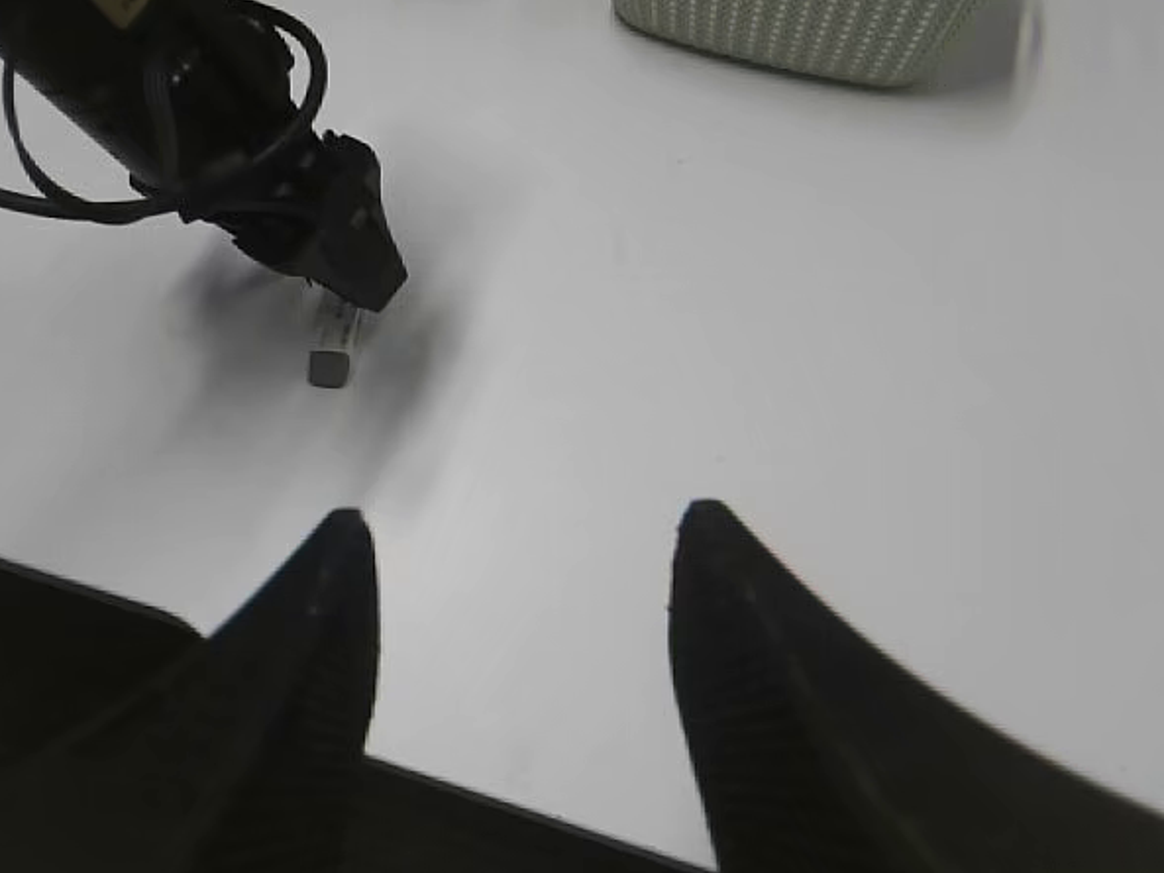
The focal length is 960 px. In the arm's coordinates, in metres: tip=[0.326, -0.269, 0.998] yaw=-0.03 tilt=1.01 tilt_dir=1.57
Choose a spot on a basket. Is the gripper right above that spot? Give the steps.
Basket: at (846, 14)
Spot straight below the gripper: (554, 840)
Offset right in the picture ≈ 0.138 m
Offset up in the picture ≈ 0.322 m
Picture right, in the arm's axes = (cos(yaw), sin(yaw)) = (cos(-0.03), sin(-0.03)) = (1.000, -0.030)
Picture up, in the arm's axes = (-sin(yaw), cos(yaw)) = (0.030, 1.000)
Move = offset right × picture right + offset up × picture up = 0.138 × (1.000, -0.030) + 0.322 × (0.030, 1.000) = (0.148, 0.318) m
Goal = tip + move = (0.326, -0.269) + (0.148, 0.318) = (0.474, 0.049) m
Distance to move = √(0.148² + 0.318²) = 0.351 m
Lined up (within 0.02 m)? 0.351 ≥ 0.02, so no
